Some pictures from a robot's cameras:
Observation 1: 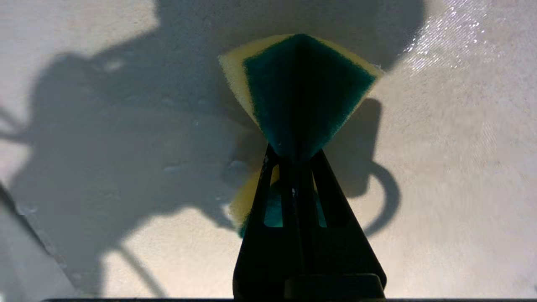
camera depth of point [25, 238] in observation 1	26.9 cm
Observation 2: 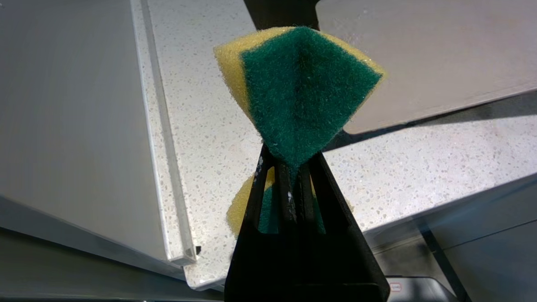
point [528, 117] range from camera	37.2 cm
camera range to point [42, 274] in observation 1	28.8 cm
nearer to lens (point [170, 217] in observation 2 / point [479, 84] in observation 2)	Point [170, 217] in observation 2
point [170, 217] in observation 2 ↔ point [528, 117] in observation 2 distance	44.6 cm
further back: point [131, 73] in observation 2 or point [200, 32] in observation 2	Point [200, 32] in observation 2
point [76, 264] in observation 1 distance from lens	28.1 cm
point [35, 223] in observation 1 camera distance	25.4 cm
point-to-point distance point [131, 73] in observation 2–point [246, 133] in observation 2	15.1 cm
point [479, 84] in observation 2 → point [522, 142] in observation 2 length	10.1 cm
